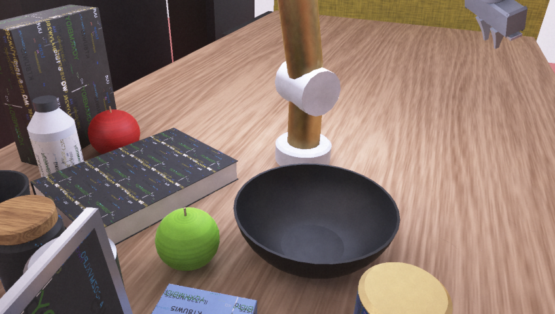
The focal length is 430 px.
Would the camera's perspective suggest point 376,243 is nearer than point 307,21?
Yes

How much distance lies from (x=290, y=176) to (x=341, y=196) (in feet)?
0.239

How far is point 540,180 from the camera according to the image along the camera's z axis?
66.7cm

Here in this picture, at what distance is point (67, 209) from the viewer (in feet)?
1.711

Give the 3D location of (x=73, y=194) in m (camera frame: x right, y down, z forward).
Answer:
(-0.262, 0.048, 0.549)

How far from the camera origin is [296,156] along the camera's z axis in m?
0.652

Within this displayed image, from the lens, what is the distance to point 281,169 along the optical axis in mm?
562

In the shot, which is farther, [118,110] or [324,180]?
[118,110]

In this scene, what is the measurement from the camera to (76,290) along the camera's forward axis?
0.243 meters

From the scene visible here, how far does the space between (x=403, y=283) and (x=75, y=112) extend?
22.99 inches

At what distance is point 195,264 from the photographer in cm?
45.8

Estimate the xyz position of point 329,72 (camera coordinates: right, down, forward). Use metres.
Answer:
(0.073, -0.119, 0.602)

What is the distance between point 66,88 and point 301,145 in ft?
1.225

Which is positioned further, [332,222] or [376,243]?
[332,222]

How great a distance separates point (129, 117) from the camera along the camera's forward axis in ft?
2.238

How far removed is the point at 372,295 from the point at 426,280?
0.046 metres

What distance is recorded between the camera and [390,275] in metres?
0.318
